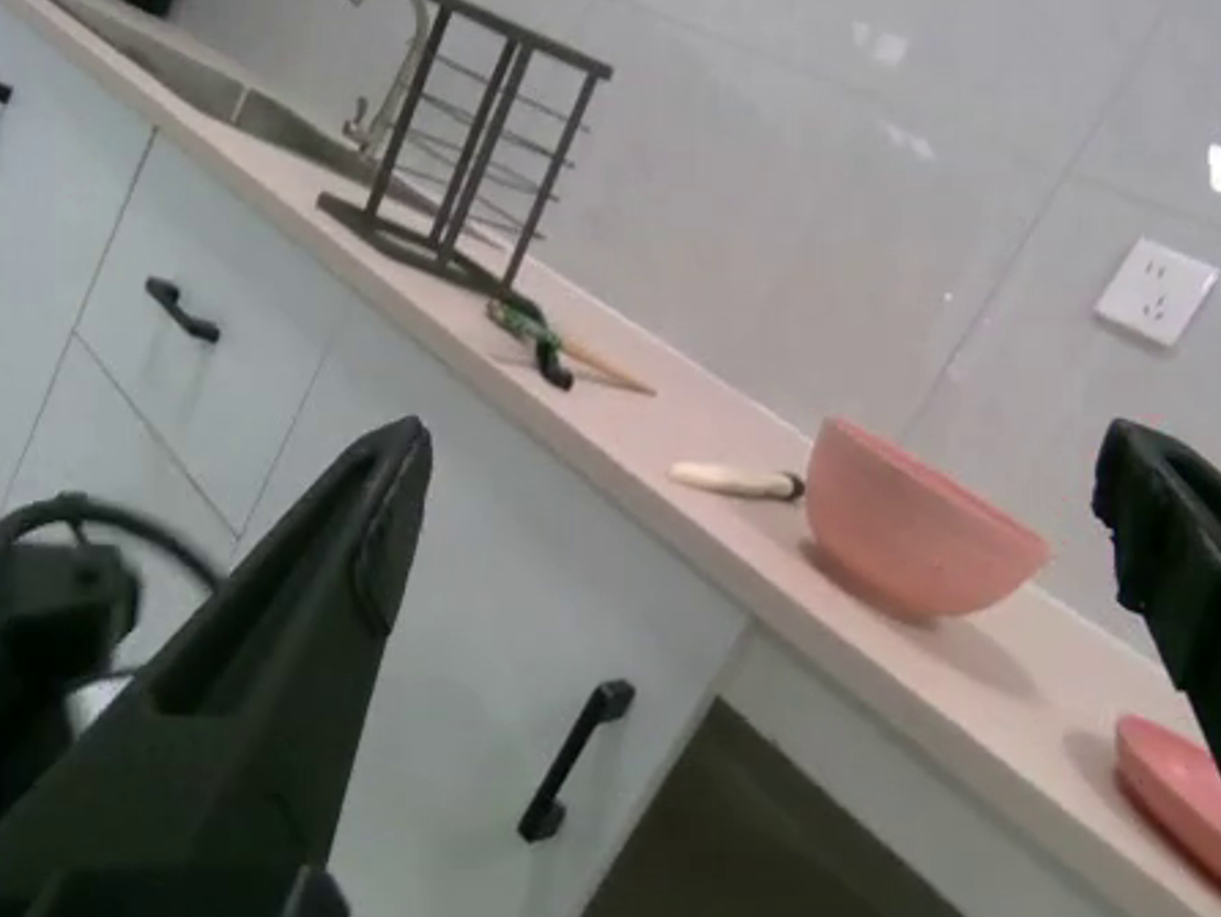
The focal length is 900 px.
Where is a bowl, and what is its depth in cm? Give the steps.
Position in the image: (921, 524)
Opposite edges: (809, 478), (1006, 597)
Span in pixels = √((1006 - 809)² + (597 - 478)²) = 230 px
Physical span ≈ 12.3 cm
Depth = focal length × physical span / span in pixels = 900 × 12.3 / 230 = 48.1 cm
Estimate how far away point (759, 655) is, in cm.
43.1
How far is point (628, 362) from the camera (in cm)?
90.1
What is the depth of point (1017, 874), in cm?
35.7
